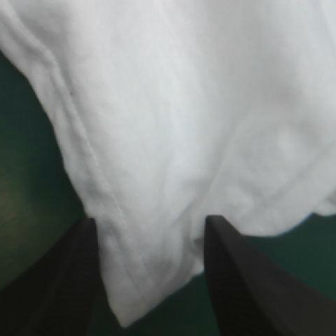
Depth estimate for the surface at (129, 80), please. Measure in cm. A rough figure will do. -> 12 centimetres.
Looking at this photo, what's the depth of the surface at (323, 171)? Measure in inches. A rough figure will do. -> 6 inches.
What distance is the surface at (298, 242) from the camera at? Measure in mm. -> 151 millimetres.
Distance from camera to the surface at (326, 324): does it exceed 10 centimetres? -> No.
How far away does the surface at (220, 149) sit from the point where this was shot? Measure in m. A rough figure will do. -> 0.14 metres.
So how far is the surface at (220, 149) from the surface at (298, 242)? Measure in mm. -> 53 millimetres.
